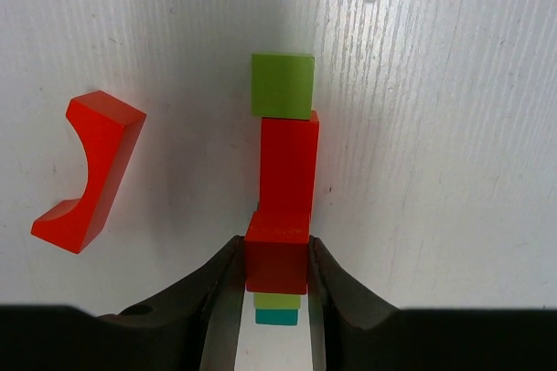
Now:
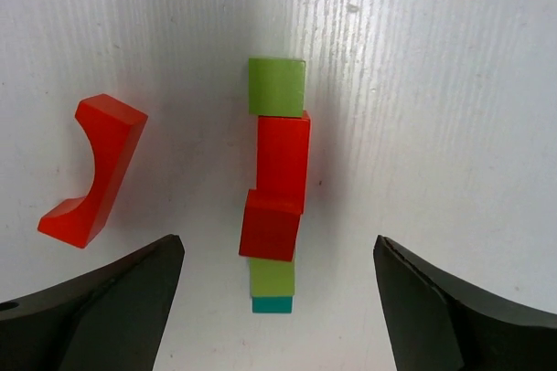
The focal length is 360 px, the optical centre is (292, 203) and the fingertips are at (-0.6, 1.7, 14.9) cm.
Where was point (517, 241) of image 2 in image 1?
[546, 255]
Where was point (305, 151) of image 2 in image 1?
[314, 156]
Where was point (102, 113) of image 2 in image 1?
[95, 112]
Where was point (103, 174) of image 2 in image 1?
[96, 176]
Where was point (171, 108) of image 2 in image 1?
[170, 106]
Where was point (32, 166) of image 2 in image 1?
[27, 166]
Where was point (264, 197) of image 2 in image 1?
[267, 209]
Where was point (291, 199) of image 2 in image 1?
[297, 213]
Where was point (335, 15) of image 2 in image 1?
[350, 5]
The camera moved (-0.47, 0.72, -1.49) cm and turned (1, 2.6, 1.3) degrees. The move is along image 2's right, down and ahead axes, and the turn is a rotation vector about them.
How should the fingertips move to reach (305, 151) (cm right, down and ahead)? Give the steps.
Match in image 1: (314, 156)
Lens distortion: small
With the camera's turn undone = (314, 156) rotated by (-1, -2.6, -1.3) degrees = (297, 162)
Disparity in y = 162 - 151 = 11 px
Pixels from centre = 162 - 203 = -41 px
Depth = (focal length * move down - pixels from centre * move ahead) / disparity = (360 * 0.72 - (-41) * (-1.49)) / 11 = (259.2 - 61.09) / 11 = 198.11 / 11 = 18.0 cm
Right of the camera = (x - centre x) * depth / focal length = (305 - 292) * 18.0 / 360 = 0.7 cm
Down from the camera = (y - centre y) * depth / focal length = (151 - 203) * 18.0 / 360 = -2.6 cm
From the fingertips = (right, down, depth) - fingertips = (0.7, -2.6, 18.0) - (-0.6, 1.7, 14.9) = (1.3, -4.3, 3.1) cm
Between the fingers? no
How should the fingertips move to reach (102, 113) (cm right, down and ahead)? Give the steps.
Match in image 1: (95, 112)
Lens distortion: small
With the camera's turn undone = (95, 112) rotated by (-1, -2.6, -1.3) degrees = (72, 121)
Disparity in x = 72 - 102 = -30 px
Pixels from centre = 72 - 292 = -220 px
Depth = (focal length * move right - pixels from centre * move ahead) / disparity = (360 * (-0.47) - (-220) * (-1.49)) / (-30) = (-169.2 - 327.8) / (-30) = -497 / (-30) = 16.6 cm
Right of the camera = (x - centre x) * depth / focal length = (102 - 292) * 16.6 / 360 = -8.8 cm
Down from the camera = (y - centre y) * depth / focal length = (113 - 203) * 16.6 / 360 = -4.2 cm
From the fingertips = (right, down, depth) - fingertips = (-8.8, -4.2, 16.6) - (-0.6, 1.7, 14.9) = (-8.2, -5.9, 1.7) cm
Between the fingers? no
